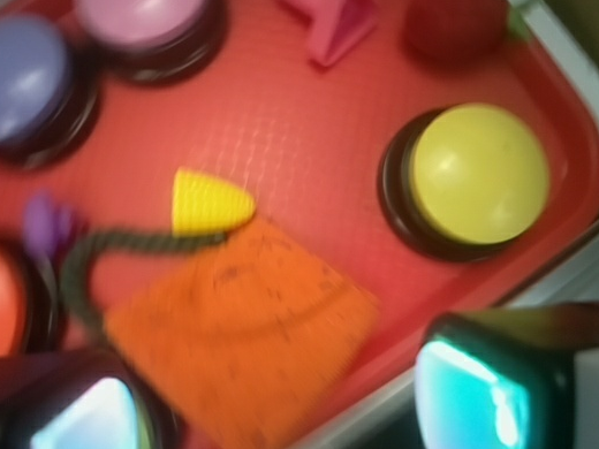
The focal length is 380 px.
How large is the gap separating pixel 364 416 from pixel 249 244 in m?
0.11

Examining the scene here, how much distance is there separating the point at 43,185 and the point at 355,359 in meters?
0.20

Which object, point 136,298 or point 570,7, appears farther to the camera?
point 570,7

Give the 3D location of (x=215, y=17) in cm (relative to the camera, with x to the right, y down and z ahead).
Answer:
(-4.8, -11.9, 21.6)

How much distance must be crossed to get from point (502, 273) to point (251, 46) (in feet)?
0.64

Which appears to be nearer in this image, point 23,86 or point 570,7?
point 23,86

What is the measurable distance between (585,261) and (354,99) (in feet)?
0.53

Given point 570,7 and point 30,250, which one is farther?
point 570,7

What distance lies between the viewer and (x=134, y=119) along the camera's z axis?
0.22 metres

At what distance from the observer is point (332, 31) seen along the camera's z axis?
203 mm

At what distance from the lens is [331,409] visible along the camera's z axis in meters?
0.19

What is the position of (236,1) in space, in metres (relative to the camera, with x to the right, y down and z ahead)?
(-0.039, -0.140, 0.235)

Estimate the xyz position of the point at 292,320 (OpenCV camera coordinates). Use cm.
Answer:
(-0.4, 4.7, 18.5)

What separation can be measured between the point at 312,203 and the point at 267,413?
0.369ft

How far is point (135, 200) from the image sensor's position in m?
0.21

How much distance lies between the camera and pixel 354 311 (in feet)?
0.63

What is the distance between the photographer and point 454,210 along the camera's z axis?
18.4 centimetres

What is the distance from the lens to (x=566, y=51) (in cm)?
25.6

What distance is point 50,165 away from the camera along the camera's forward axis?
0.693 feet

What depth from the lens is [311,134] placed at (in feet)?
0.74

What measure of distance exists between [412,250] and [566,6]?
0.21 meters
